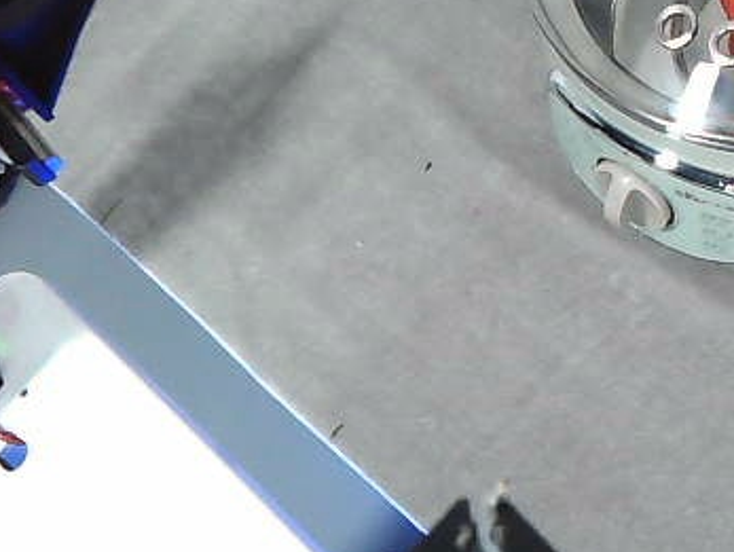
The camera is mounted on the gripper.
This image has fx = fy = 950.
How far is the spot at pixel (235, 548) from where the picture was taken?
49.9 centimeters
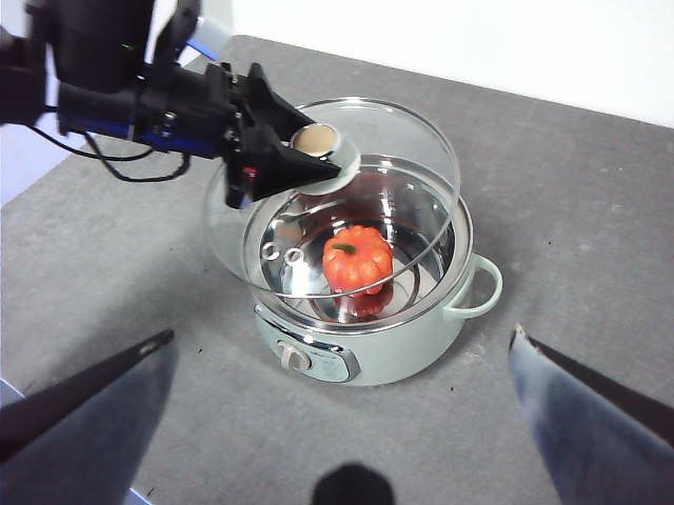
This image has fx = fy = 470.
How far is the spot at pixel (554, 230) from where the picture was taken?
62.8 centimeters
